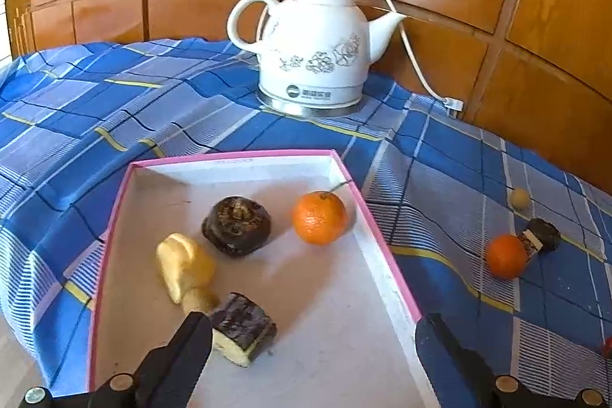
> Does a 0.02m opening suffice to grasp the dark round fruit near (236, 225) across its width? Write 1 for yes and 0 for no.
0
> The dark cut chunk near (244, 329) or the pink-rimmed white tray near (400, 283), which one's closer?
dark cut chunk
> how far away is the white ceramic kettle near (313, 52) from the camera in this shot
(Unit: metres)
0.340
